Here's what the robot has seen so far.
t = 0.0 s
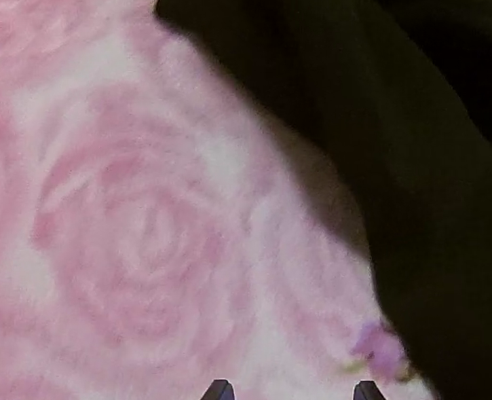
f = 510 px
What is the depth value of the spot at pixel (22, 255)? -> 18.4 centimetres
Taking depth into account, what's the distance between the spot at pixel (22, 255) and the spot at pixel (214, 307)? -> 8.1 centimetres
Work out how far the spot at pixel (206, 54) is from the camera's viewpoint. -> 24.7 centimetres
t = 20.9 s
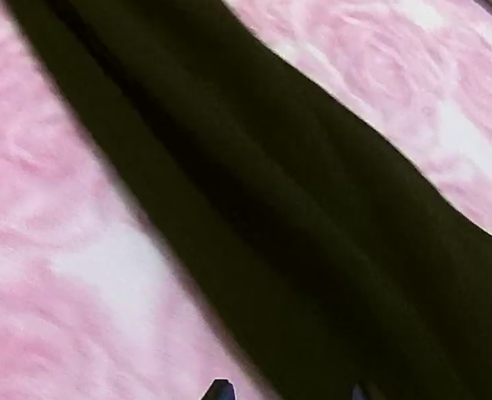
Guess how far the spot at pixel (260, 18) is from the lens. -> 31.4 centimetres
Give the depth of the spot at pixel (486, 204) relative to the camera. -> 32.4 centimetres
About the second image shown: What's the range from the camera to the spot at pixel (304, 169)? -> 25.1 centimetres
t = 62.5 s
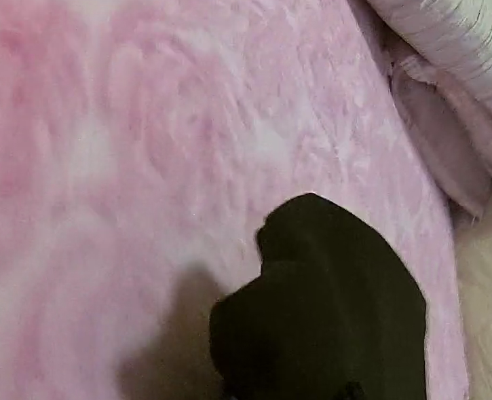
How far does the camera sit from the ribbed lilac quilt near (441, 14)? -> 64.7 centimetres
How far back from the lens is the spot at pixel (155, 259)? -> 19.2 centimetres
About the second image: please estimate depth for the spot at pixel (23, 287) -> 19.7 centimetres
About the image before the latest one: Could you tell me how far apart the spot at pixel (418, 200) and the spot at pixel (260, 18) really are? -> 15.5 centimetres
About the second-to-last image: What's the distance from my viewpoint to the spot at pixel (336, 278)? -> 22.7 centimetres
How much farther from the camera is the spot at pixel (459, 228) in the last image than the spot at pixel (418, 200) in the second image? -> 73.2 centimetres
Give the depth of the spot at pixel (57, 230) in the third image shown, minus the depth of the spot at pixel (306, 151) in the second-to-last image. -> -10.3 centimetres
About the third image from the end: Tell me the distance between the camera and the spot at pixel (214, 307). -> 19.9 centimetres
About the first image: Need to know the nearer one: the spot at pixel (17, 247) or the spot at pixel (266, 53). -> the spot at pixel (17, 247)
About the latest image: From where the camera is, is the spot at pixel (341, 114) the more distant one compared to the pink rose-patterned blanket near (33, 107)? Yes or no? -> yes
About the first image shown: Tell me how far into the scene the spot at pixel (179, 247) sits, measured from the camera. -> 20.6 centimetres
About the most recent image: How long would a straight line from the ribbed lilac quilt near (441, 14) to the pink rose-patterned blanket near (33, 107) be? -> 64.6 centimetres
